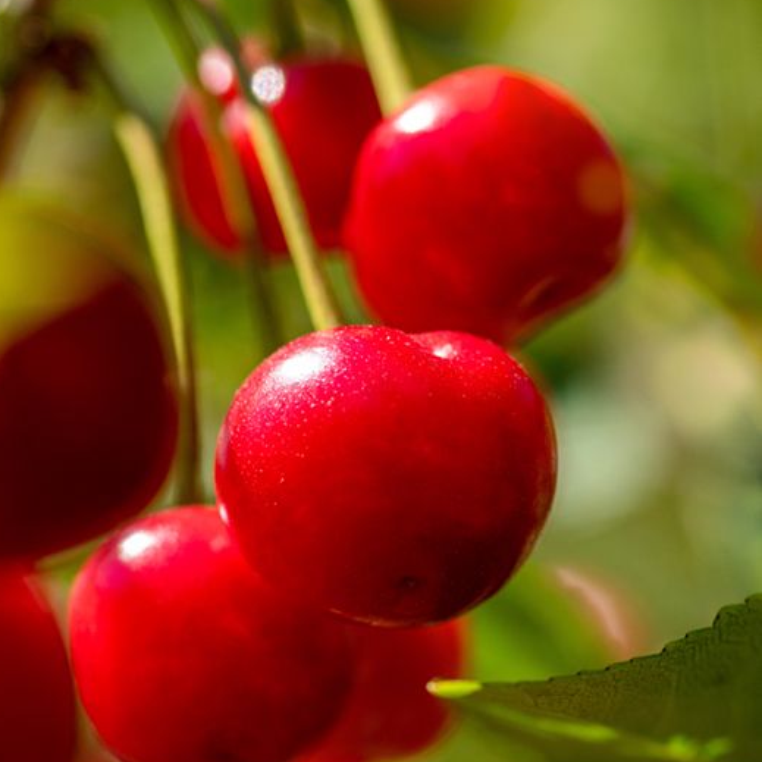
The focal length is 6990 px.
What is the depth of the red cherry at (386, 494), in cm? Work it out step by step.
Endpoints: (213, 475), (556, 475)
Actual span ~ 2.1 cm
Apparent span = 556 - 213 = 343 px
Depth = focal length * actual span / apparent span = 6990 * 2.1 / 343 = 42.8 cm
